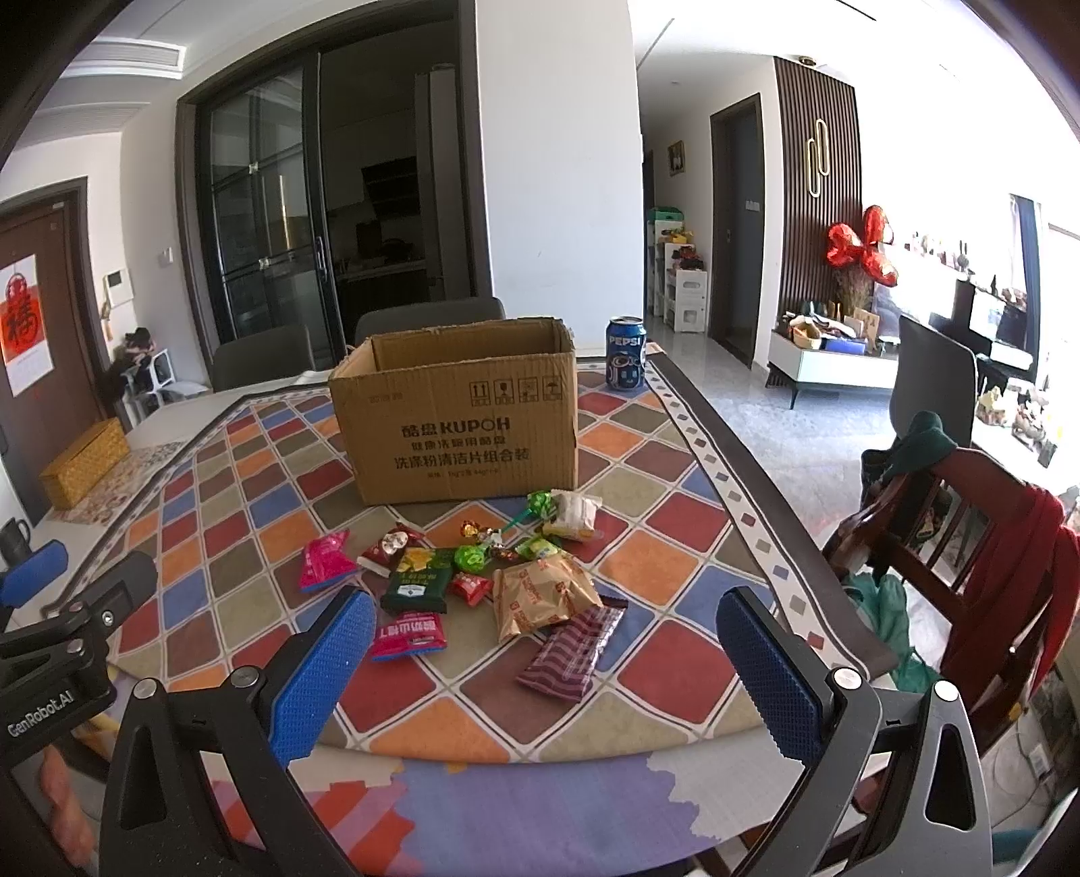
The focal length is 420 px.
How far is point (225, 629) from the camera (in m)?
0.274
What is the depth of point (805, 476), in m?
1.636
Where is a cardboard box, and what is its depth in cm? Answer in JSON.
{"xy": [451, 412], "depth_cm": 36.5}
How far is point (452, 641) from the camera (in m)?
0.284
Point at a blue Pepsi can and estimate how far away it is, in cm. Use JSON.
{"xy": [624, 330], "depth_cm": 59.6}
